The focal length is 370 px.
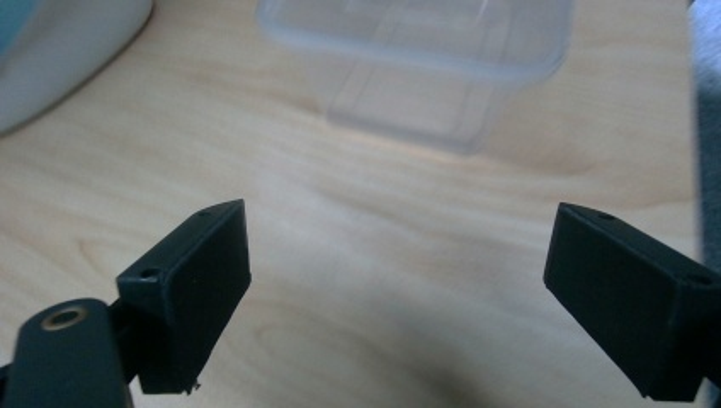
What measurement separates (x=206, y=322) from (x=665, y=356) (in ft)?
0.28

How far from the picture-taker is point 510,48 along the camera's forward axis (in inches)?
8.89

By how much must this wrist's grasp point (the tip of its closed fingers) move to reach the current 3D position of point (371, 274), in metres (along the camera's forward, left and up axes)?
(0.055, 0.004, -0.026)

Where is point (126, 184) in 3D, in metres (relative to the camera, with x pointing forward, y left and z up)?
(0.201, 0.127, 0.010)

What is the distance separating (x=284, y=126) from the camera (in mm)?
211

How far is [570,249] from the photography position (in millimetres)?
86

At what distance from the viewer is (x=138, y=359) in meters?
0.07

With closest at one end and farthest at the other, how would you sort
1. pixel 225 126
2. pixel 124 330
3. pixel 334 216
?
pixel 124 330 < pixel 334 216 < pixel 225 126

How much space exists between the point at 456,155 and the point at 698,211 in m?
0.11

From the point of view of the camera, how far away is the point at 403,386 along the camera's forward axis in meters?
0.14

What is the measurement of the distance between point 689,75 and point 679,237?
10.9cm

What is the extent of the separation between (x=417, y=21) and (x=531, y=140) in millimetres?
118

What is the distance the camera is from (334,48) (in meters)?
0.17

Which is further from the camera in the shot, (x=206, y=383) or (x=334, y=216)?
(x=334, y=216)

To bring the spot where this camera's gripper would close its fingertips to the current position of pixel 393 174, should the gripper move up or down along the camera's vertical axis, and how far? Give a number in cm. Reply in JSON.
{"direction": "up", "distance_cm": 2.2}

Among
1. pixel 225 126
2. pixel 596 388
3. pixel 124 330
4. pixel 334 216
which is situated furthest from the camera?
pixel 225 126

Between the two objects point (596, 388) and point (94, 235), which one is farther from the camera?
point (94, 235)

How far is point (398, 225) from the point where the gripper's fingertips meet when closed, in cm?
6.6

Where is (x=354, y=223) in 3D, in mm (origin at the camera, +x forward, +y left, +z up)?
(180, 3, -10)

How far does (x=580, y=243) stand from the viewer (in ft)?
0.27

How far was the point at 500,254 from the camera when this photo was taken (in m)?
0.17

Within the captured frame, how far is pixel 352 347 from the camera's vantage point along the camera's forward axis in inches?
5.99

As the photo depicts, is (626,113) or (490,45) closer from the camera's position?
(626,113)

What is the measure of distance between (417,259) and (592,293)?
9.3 cm

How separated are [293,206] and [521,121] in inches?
5.01

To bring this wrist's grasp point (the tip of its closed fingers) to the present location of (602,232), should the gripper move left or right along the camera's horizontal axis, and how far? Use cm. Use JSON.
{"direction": "right", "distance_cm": 4.2}

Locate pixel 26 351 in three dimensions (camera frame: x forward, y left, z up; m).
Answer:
(0.053, 0.048, -0.021)
